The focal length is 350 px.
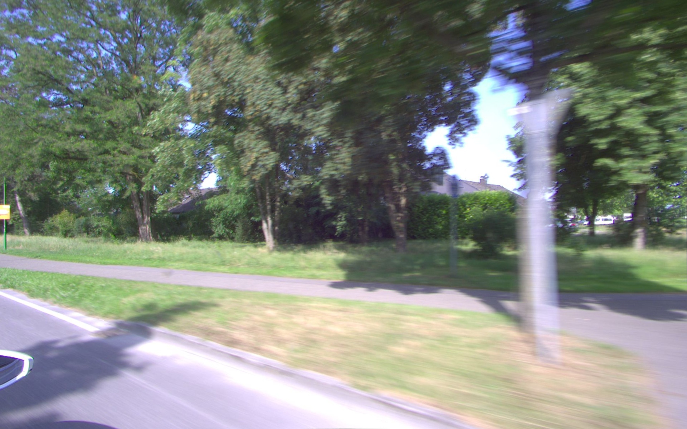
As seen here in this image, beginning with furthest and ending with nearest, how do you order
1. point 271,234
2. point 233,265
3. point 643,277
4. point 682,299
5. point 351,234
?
point 351,234 → point 271,234 → point 233,265 → point 643,277 → point 682,299

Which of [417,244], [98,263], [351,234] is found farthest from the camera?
[351,234]

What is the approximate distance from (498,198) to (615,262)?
57.7 feet

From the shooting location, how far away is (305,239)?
2366 cm

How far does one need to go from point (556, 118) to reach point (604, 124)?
8.71 m

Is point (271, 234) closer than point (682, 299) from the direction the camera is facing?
No

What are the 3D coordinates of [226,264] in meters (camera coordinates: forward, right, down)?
(12.98, -4.33, 1.56)

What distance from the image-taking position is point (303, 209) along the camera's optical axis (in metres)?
27.3

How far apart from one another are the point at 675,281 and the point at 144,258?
17729 millimetres

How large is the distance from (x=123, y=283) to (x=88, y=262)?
7.60 m

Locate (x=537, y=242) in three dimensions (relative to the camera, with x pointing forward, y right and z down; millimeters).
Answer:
(3998, 2205, 230)

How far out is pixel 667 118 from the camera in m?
9.62

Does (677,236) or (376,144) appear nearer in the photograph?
(376,144)

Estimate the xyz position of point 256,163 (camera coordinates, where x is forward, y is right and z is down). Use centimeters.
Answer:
(1131, -282, -177)

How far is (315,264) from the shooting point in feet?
37.7

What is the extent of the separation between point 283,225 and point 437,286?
15.3 m

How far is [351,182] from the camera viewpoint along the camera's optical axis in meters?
11.3

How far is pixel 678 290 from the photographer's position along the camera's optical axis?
746cm

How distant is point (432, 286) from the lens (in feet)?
27.6

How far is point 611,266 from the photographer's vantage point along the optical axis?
30.3ft

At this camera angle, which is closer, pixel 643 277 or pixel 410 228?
pixel 643 277

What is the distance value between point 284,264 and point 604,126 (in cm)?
1054

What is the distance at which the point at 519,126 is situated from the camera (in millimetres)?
3622
